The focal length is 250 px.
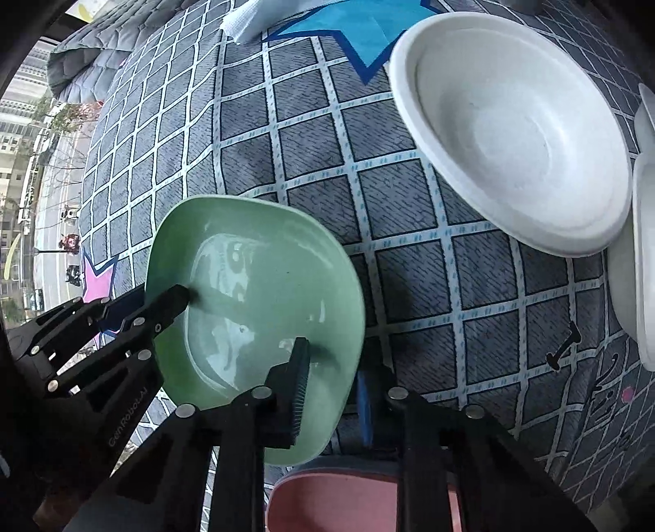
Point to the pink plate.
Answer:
(348, 503)

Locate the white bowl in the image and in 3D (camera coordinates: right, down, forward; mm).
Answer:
[512, 135], at (102, -81, 97)

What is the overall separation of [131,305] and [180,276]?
40 millimetres

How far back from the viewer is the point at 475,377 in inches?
4.41

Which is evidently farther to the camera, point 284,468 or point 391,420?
point 284,468

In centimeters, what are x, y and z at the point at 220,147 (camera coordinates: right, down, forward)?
(-6.9, -8.4, 13.5)

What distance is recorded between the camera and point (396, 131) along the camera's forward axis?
114 mm

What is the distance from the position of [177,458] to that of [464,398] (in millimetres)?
134

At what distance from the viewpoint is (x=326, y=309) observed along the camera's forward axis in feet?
0.395

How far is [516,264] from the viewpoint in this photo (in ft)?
0.340

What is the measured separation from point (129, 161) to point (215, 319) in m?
0.184

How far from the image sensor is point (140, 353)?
0.283ft

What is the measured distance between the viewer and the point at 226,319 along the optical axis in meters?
0.140

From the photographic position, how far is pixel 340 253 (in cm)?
10.2

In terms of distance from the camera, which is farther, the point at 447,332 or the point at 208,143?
the point at 208,143

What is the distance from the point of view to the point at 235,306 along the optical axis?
137 mm

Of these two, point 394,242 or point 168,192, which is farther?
point 168,192

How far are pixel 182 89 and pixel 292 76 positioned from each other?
0.381ft

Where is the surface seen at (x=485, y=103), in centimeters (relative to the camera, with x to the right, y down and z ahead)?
(9.0, -10.2, 9.9)
